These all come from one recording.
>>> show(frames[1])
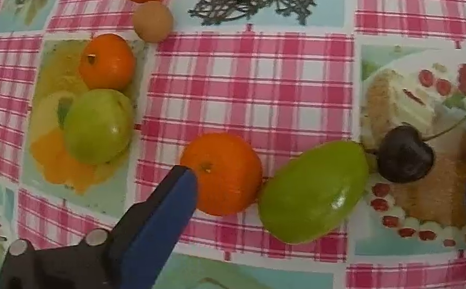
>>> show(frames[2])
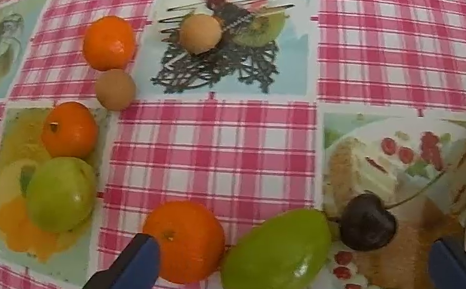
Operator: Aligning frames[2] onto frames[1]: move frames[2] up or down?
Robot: up
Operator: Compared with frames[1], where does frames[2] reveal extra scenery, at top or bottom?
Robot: top
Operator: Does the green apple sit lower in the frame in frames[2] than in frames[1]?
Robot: yes
